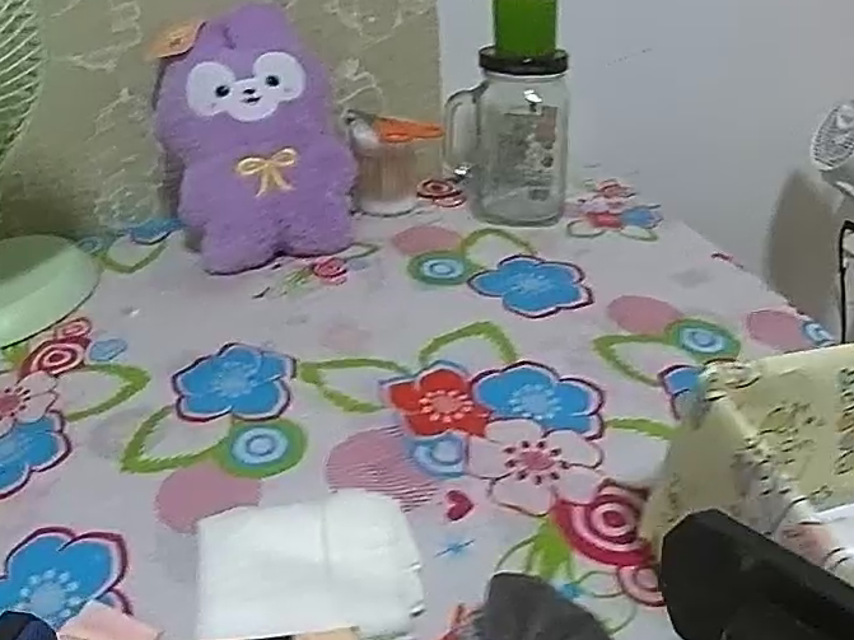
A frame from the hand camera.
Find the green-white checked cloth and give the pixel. Not in the image
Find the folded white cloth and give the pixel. (309, 564)
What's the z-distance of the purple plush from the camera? 55.0 centimeters
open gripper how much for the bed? Bed not visible
